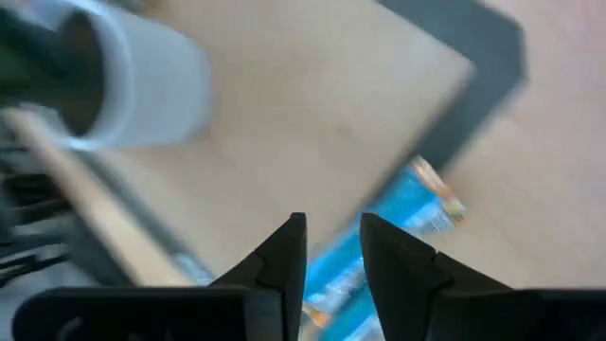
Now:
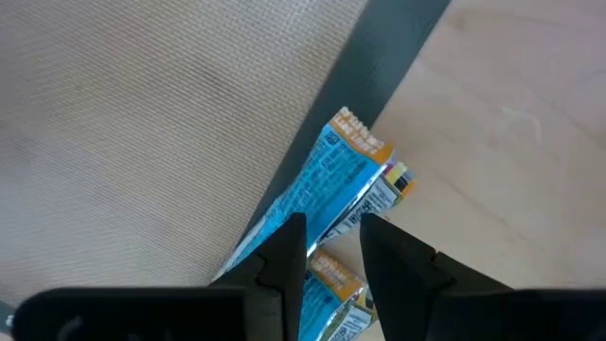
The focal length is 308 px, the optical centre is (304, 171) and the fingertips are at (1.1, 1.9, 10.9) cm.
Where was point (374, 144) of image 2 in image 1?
[440, 184]
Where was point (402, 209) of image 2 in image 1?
[457, 236]
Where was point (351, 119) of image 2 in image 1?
[426, 166]
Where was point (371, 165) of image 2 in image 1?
[436, 198]
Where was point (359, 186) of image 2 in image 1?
[425, 211]
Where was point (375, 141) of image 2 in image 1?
[440, 183]
